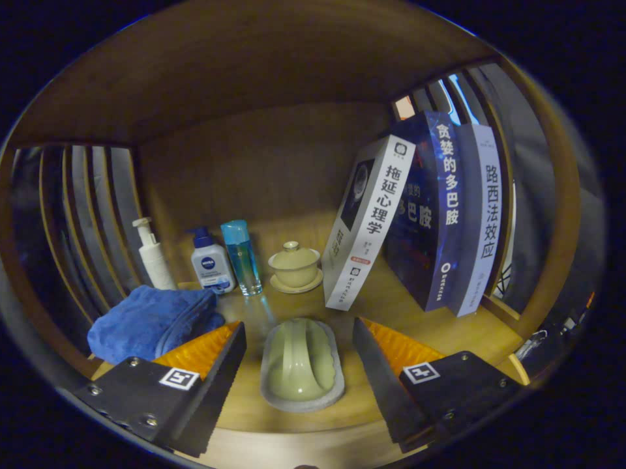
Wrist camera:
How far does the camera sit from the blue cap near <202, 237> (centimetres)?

~31.1 cm

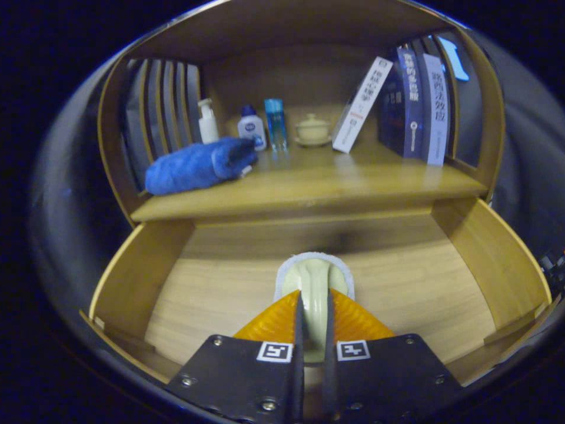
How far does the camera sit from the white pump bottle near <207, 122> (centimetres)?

~38.5 cm

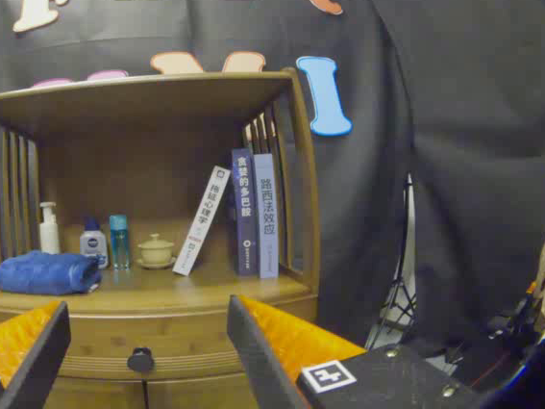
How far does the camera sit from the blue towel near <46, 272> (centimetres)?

~39.3 cm

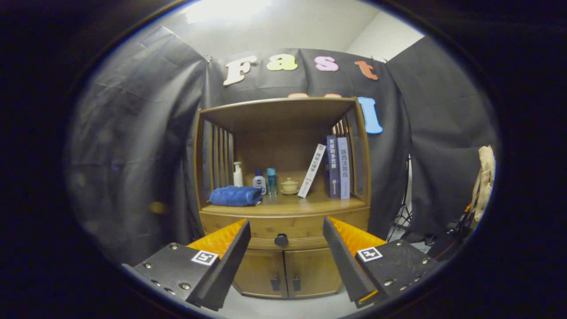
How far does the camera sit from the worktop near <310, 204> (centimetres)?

~45.6 cm

